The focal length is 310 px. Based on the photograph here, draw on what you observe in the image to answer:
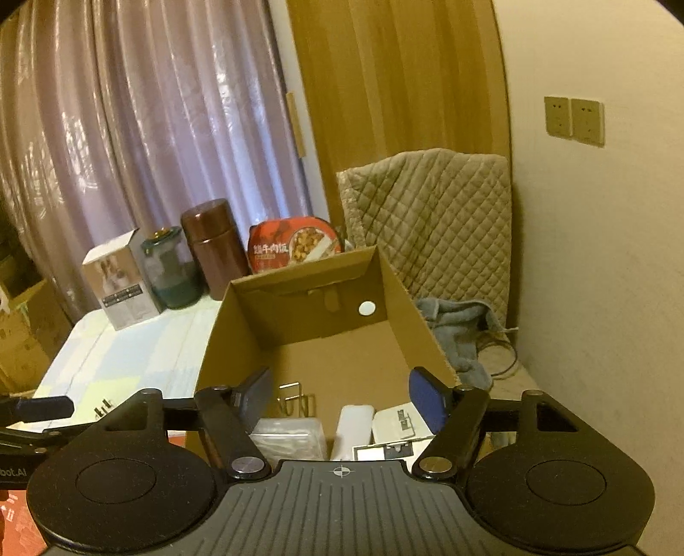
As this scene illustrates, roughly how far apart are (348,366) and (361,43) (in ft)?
2.075

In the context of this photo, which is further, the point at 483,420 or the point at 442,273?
the point at 442,273

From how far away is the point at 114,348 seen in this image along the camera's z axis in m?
0.565

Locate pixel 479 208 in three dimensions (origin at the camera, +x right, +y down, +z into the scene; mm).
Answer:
(323, -205, 681)

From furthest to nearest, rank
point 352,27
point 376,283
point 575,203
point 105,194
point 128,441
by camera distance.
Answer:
point 105,194 > point 575,203 > point 352,27 > point 376,283 > point 128,441

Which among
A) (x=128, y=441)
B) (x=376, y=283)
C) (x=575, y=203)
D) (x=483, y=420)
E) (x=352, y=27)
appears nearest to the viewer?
(x=128, y=441)

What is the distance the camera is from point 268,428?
0.298 meters

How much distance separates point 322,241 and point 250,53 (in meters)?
1.172

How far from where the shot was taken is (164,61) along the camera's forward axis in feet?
3.294

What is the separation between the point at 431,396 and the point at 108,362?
67.1 centimetres

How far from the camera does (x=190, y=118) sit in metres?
1.176

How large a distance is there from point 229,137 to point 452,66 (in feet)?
3.366

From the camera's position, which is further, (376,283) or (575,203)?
(575,203)

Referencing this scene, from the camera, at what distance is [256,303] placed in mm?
444

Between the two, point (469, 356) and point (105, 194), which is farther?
point (105, 194)

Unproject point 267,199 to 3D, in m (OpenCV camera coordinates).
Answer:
(-0.353, -0.468, 1.461)

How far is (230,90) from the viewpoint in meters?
1.124

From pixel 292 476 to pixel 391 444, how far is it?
0.851ft

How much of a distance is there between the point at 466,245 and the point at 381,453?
577 mm

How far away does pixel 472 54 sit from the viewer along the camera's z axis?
54.9 centimetres

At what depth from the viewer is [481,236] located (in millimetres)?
710

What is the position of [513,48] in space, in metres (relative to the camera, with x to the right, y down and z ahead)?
(0.412, -0.592, 0.507)

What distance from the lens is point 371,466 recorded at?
0.058 m
